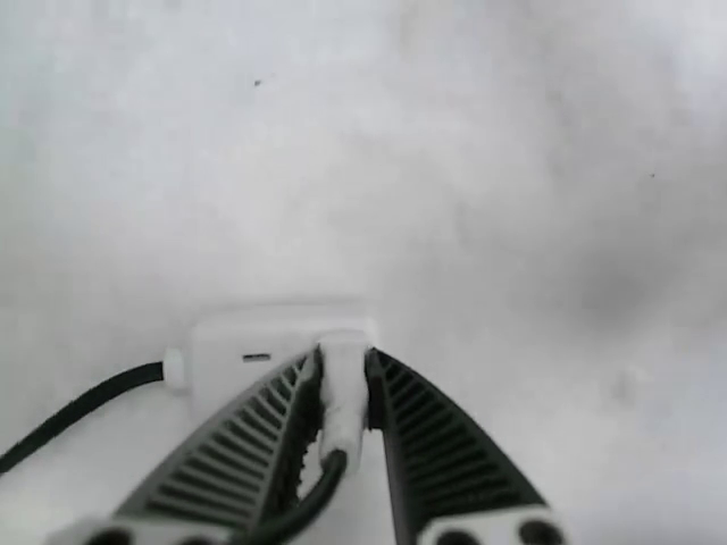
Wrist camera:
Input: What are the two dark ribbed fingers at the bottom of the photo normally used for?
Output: They are used for gripping and holding objects.
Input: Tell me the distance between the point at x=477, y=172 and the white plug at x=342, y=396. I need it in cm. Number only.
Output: 7.2
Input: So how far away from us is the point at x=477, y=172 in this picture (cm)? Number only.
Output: 14.2
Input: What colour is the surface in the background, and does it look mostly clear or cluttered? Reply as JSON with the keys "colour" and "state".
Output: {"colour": "white", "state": "mostly clear"}
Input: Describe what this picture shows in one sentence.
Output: Two dark, ribbed gripper fingers hold a white connector with a black cable against a white block, which has another black cable attached on its left side, on a pale surface.
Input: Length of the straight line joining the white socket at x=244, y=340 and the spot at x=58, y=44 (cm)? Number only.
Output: 8.9
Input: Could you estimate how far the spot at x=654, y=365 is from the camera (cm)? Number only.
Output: 15.7
